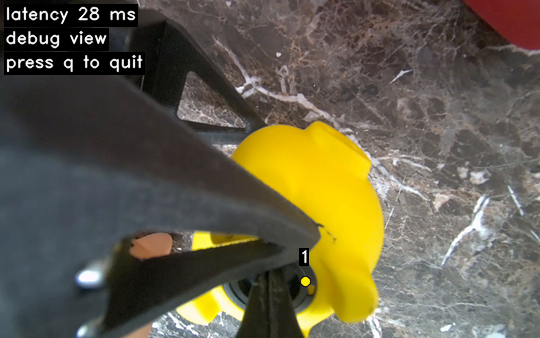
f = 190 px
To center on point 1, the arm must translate right.
